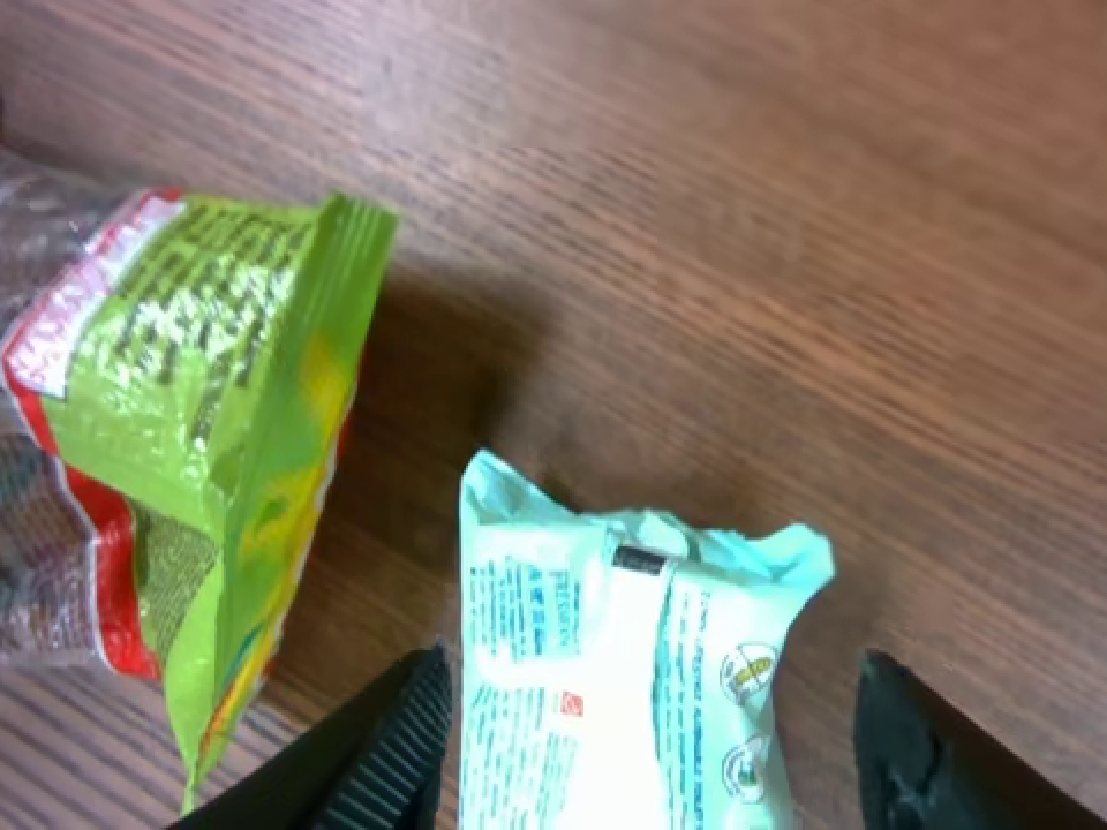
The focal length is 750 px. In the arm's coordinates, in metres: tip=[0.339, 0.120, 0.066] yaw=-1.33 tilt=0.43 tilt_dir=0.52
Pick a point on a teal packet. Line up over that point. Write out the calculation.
Teal packet: at (628, 609)
Where the gripper would land: (678, 602)
Error right in the picture ≈ -0.009 m
Error up in the picture ≈ -0.002 m
Picture right, in the arm's axes = (cos(yaw), sin(yaw)) = (cos(-1.33), sin(-1.33)) = (0.238, -0.971)
Picture up, in the arm's axes = (-sin(yaw), cos(yaw)) = (0.971, 0.238)
Move = error right · picture right + error up · picture up = -0.009 · (0.238, -0.971) + (-0.002) · (0.971, 0.238) = (-0.004, 0.008) m
New position = tip + move = (0.339, 0.120) + (-0.004, 0.008) = (0.335, 0.128) m
Distance to move = √((-0.004)² + 0.008²) = 0.009 m
Lined up to begin with (within 0.02 m)? 0.009 < 0.02, so yes
